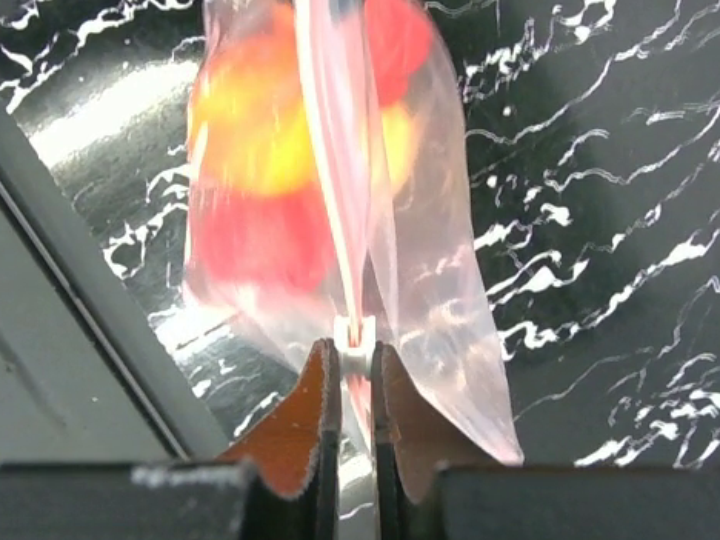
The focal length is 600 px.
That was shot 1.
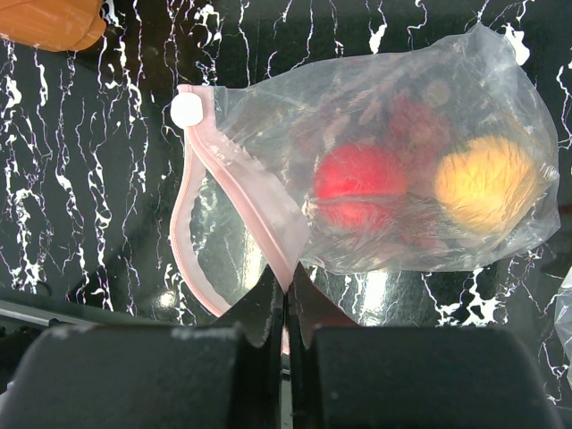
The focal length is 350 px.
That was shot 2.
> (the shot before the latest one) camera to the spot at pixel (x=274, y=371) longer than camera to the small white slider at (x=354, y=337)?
Yes.
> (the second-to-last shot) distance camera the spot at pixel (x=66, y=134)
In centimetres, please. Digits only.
40.0
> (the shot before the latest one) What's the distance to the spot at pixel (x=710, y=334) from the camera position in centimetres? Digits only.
45.0
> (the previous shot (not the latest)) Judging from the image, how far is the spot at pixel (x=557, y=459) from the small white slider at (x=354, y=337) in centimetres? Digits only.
37.3
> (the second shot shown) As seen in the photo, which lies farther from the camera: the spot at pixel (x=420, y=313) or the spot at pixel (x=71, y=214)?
spot at pixel (x=71, y=214)
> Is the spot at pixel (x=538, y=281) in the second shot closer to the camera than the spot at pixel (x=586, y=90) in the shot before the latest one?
Yes.
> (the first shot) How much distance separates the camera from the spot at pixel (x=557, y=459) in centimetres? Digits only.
45.6
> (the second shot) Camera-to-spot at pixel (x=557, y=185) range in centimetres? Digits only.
32.5
